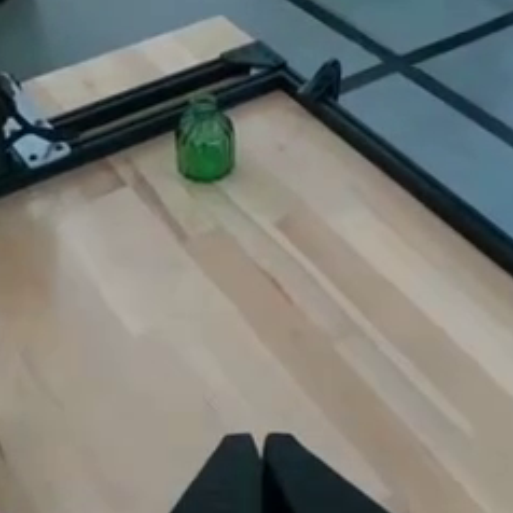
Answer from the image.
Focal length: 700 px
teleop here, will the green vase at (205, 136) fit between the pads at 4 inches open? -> yes
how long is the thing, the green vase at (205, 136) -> 3.5 inches
